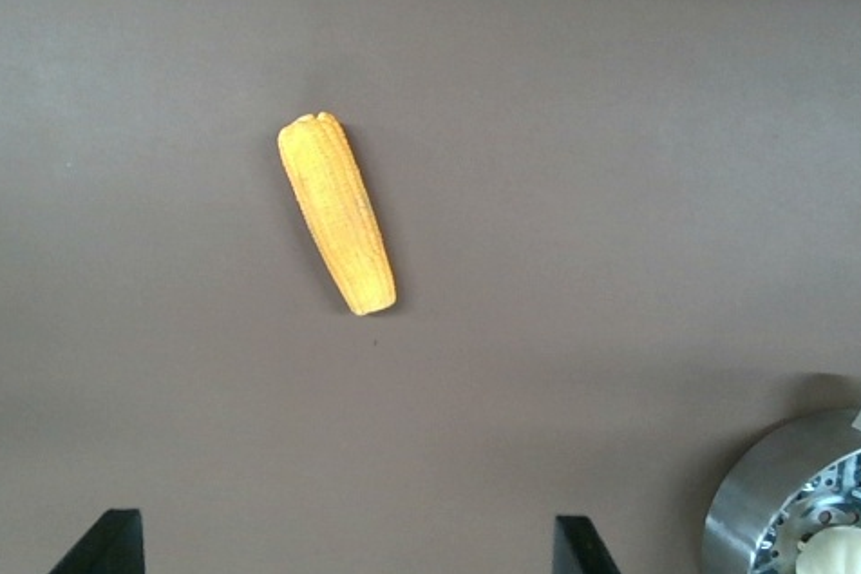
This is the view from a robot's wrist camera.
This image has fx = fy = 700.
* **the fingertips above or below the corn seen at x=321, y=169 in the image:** below
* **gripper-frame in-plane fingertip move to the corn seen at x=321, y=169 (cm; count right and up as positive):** (-4.4, 9.7)
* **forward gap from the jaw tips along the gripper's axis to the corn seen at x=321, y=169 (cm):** 35.8
